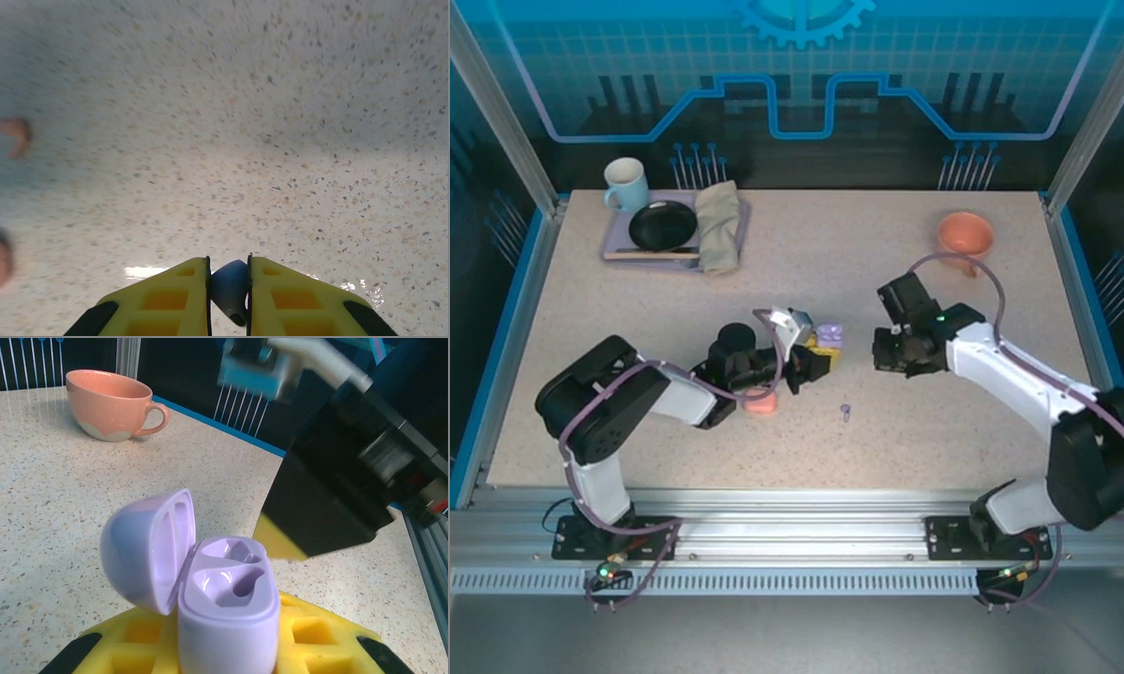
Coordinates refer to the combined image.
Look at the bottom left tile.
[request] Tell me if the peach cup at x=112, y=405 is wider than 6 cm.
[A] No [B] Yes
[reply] B
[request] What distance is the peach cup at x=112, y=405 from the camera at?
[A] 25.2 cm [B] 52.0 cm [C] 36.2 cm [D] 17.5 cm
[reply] C
